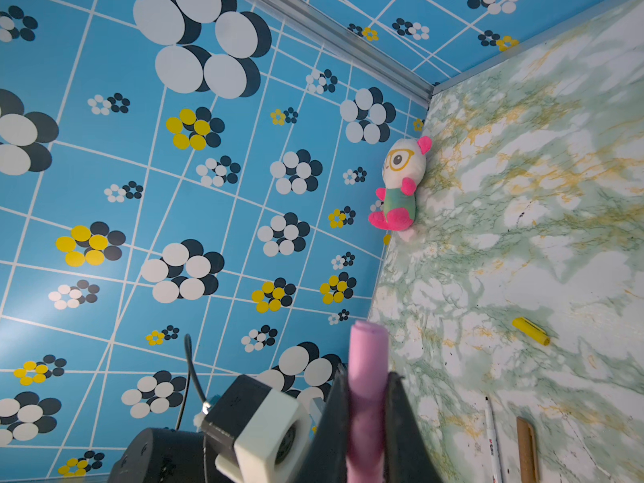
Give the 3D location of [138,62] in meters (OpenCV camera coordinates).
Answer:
(-0.326, -0.304, 0.535)

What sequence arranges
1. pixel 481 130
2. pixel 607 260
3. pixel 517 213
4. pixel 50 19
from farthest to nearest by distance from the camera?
pixel 50 19, pixel 481 130, pixel 517 213, pixel 607 260

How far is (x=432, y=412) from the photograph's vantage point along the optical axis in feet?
1.354

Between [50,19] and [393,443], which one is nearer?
[393,443]

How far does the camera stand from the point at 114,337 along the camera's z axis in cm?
62.2

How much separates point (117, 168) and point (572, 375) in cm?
75.2

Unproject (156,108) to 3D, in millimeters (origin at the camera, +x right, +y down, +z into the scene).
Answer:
(-306, -238, 557)

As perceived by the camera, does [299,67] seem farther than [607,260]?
Yes

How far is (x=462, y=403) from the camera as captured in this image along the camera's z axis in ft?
1.194

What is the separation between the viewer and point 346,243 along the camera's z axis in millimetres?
706

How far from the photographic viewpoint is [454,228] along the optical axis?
0.450 m

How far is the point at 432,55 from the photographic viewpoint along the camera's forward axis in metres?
0.546

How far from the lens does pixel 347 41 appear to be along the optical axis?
23.21 inches

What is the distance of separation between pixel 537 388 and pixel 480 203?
0.826 ft

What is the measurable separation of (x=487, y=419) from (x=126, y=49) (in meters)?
0.795

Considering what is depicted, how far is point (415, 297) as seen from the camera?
1.672ft

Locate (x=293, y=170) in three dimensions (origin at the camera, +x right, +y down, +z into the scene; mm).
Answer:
(-60, -158, 642)

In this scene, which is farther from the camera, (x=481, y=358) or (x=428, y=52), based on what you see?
(x=428, y=52)

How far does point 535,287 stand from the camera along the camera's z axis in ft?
0.979

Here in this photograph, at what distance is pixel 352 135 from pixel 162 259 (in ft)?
1.621

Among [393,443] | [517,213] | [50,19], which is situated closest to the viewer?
[393,443]

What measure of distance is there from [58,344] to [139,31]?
56.5 centimetres

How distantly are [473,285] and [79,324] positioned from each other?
2.399 feet
